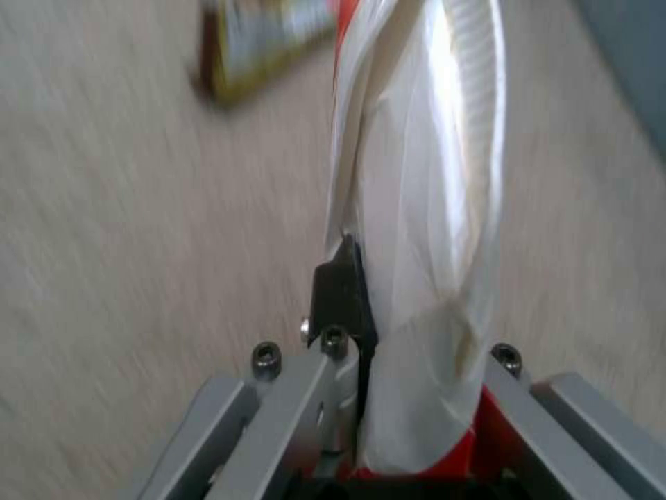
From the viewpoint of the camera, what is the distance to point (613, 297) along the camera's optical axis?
260 mm

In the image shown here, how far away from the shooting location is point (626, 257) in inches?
11.26

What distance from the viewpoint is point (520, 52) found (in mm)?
409

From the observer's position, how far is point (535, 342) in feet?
0.722

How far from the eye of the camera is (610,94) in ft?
1.273

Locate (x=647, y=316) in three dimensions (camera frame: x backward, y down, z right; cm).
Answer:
(-26.0, 3.8, 24.5)

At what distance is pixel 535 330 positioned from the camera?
0.224 metres

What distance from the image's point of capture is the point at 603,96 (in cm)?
39.5

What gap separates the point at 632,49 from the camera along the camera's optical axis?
368 millimetres

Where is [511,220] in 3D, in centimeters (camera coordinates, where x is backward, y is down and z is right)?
(-26.8, -1.8, 14.2)

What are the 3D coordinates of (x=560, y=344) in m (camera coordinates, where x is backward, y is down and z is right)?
(-0.225, 0.047, 0.153)

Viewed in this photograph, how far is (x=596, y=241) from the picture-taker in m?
0.286
